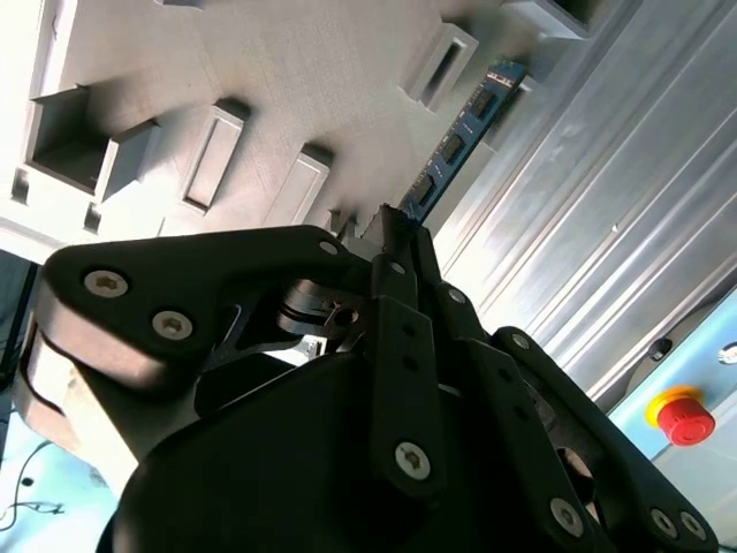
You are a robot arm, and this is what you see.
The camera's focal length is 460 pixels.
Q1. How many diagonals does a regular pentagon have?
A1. Five diagonals

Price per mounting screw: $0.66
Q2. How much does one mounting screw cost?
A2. One mounting screw costs $0.66.

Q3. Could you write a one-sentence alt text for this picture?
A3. A black robotic gripper holds a blue circuit board over a grey fixture with raised slots, with a red push button off to the right.

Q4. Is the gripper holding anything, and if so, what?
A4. Yes, it is holding a narrow blue circuit board with dark chips that looks like a memory module.

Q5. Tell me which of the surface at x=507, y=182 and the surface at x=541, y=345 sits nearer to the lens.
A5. The surface at x=507, y=182

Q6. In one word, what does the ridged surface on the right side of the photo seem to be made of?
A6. Metal

